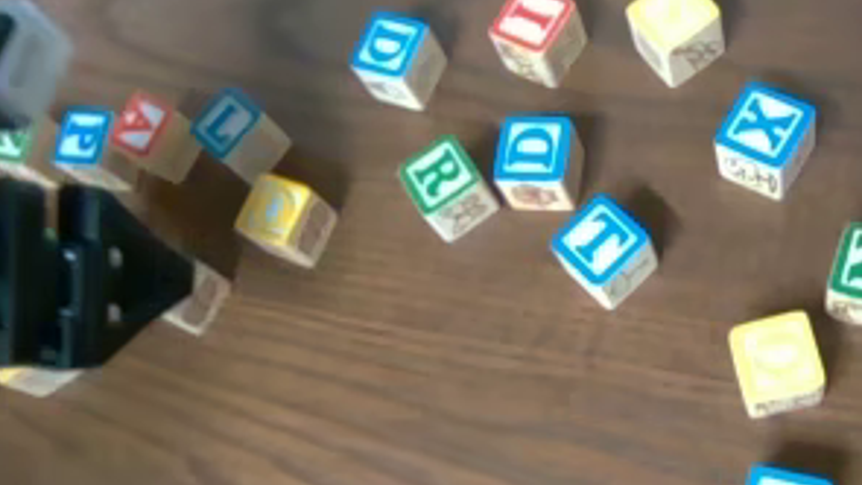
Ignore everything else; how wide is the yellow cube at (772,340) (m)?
0.031 meters
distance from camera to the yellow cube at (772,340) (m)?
0.356 meters
